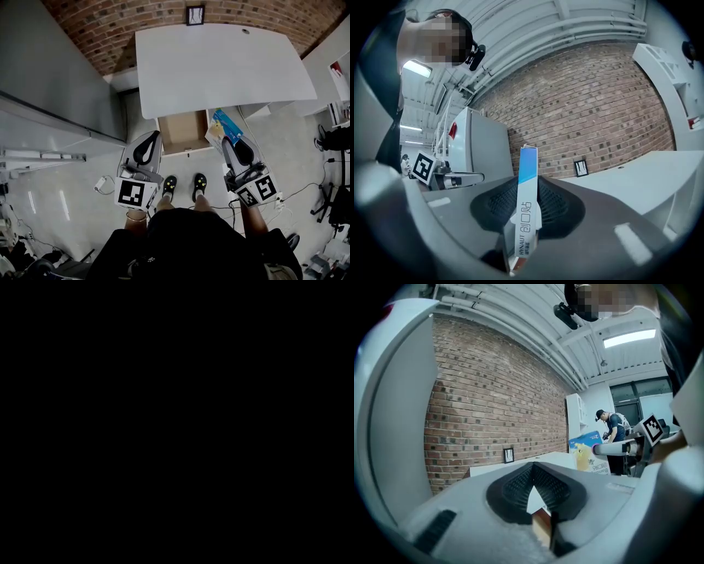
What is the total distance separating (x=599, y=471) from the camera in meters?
0.157

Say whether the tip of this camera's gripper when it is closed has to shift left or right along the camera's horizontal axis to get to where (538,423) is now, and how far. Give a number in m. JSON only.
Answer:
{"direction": "right", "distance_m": 0.076}

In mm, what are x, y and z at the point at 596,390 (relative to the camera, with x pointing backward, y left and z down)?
(-2320, -2195, -1103)

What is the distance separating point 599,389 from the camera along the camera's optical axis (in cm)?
224.5

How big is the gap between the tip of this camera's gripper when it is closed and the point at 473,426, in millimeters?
741

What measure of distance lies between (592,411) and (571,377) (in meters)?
1.291

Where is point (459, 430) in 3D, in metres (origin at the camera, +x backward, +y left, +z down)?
(-0.550, 0.603, 0.066)

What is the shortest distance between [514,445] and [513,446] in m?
0.018

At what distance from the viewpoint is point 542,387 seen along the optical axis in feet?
4.445

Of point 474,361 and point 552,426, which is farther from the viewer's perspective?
point 552,426

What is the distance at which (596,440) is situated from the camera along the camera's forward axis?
0.591 ft

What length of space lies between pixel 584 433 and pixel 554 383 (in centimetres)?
151.5

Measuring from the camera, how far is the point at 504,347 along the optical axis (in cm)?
89.6

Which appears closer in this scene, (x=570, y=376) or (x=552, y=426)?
(x=552, y=426)

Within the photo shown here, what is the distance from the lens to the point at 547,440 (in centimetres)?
129.4

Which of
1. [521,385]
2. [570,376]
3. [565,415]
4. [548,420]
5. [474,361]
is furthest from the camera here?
[570,376]

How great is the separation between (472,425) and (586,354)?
274.6cm

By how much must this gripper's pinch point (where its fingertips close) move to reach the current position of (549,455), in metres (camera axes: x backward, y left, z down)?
(-1.014, -0.241, 0.424)

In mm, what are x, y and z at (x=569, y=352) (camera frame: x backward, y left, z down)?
(-1552, -919, -1726)

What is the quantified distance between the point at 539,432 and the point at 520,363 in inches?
42.30

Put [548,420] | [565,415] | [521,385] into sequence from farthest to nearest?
[565,415] > [548,420] > [521,385]

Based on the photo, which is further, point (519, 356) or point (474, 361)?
point (519, 356)

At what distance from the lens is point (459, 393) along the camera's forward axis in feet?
1.847

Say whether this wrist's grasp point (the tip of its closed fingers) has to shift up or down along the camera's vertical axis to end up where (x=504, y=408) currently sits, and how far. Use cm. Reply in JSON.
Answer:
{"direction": "up", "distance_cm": 20.4}

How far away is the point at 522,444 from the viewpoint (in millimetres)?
971

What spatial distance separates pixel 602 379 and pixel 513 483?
349.1cm

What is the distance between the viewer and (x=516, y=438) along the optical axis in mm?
920
